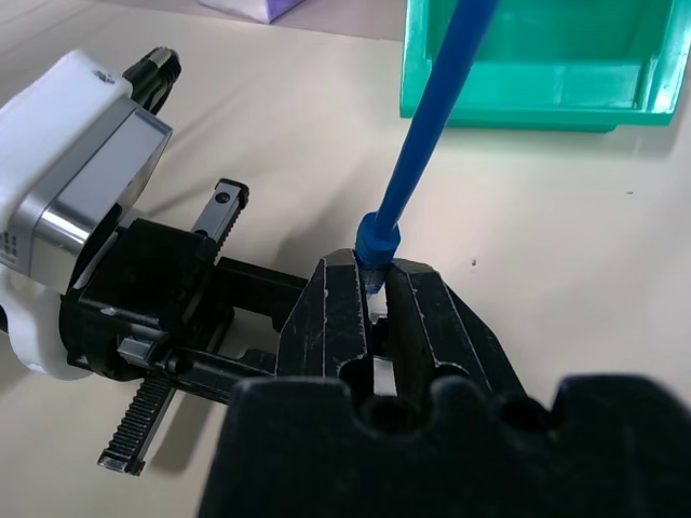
estimated depth of the surface at x=349, y=67 (centimeters): 28.5
estimated depth of the surface at x=97, y=454 (centimeters): 15.5
estimated depth of the surface at x=531, y=273 (centimeters): 18.0
estimated depth of the surface at x=456, y=395 (centimeters): 6.3
